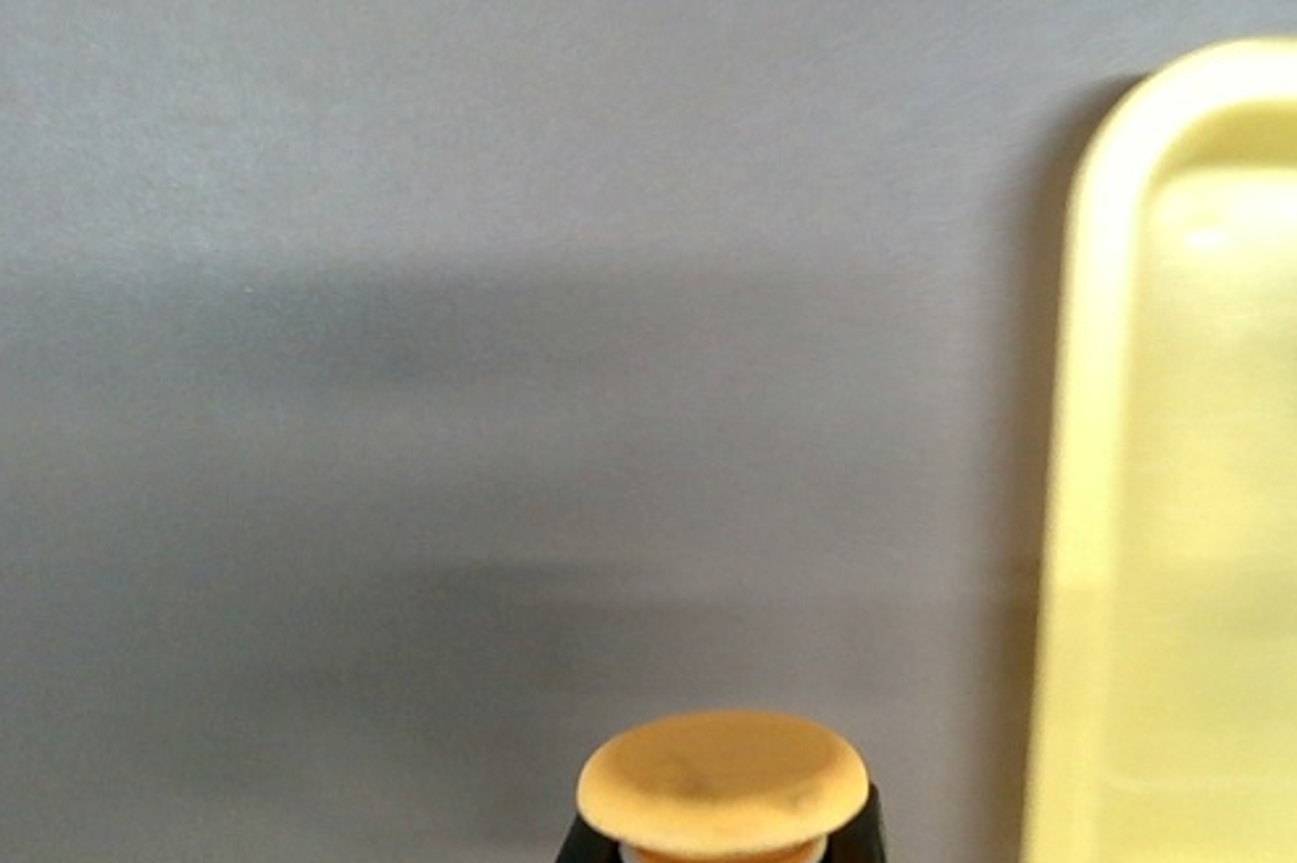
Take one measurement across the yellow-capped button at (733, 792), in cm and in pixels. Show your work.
True span ≈ 3.9 cm
Opposite edges: (577, 804), (868, 782)
Span in pixels = √((868 - 577)² + (804 - 782)²) = 292 px
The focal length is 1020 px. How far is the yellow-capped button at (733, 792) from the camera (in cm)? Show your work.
Depth = focal length × true span / span in pixels = 1020 × 3.9 / 292 = 13.6 cm
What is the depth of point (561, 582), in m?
0.267
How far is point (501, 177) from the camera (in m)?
0.244
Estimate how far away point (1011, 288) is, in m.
0.247
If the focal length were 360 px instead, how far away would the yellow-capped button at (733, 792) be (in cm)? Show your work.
Depth = focal length × true span / span in pixels = 360 × 3.9 / 292 = 4.8 cm
